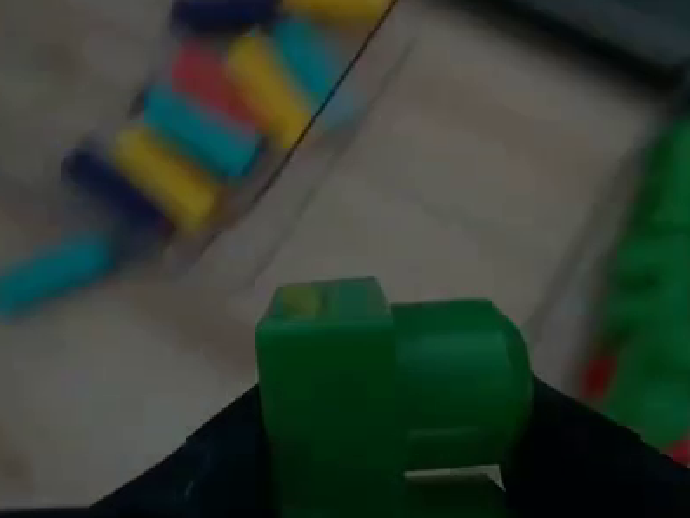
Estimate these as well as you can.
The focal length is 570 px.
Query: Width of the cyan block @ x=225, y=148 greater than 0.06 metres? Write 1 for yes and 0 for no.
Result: 0
